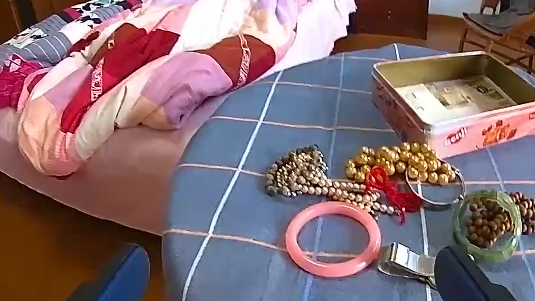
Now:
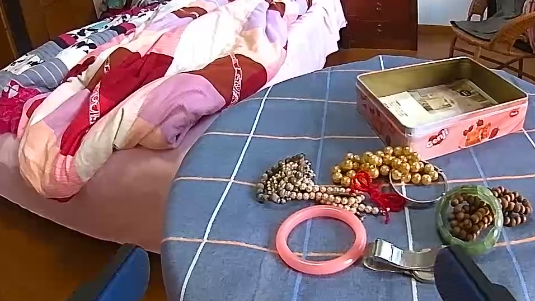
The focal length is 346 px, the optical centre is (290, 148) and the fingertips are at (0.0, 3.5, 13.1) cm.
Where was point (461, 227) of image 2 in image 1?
[479, 234]
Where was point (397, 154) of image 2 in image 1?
[414, 150]
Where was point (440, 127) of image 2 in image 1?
[459, 125]
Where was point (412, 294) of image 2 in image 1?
out of view
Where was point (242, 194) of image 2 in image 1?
[250, 185]
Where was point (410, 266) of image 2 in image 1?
[425, 273]
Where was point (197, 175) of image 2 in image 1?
[202, 162]
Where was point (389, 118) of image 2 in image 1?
[407, 112]
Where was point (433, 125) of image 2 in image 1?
[453, 123]
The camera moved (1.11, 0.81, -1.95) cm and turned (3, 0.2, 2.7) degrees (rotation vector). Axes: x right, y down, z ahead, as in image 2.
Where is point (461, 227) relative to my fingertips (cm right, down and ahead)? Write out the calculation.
Match in image 1: (479, 234)
Lens distortion: too large to triangulate
Estimated depth ≈ 25.9 cm
Right of the camera ≈ 14.4 cm
Down from the camera ≈ 6.6 cm
Offset = (right, down, depth) − fingertips = (14.4, 6.6, 25.9) − (0.0, 3.5, 13.1) = (14.4, 3.1, 12.8) cm
Between the fingers? no
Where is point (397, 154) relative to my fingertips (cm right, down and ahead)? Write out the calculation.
Match in image 1: (414, 150)
Lens distortion: too large to triangulate
Estimated depth ≈ 34.7 cm
Right of the camera ≈ 11.0 cm
Down from the camera ≈ 0.6 cm
Offset = (right, down, depth) − fingertips = (11.0, 0.6, 34.7) − (0.0, 3.5, 13.1) = (11.0, -2.9, 21.6) cm
Between the fingers? no
